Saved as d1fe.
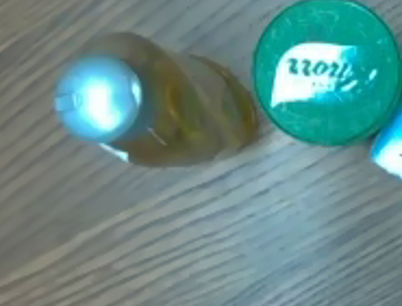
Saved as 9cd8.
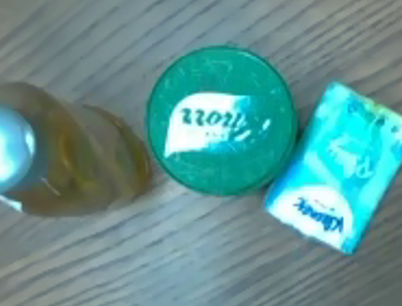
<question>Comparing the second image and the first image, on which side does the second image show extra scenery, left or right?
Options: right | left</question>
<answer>right</answer>
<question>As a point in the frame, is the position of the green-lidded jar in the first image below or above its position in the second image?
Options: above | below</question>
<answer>above</answer>
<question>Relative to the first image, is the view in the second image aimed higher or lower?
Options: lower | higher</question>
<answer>higher</answer>
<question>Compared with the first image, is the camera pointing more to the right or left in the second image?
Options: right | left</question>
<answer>right</answer>
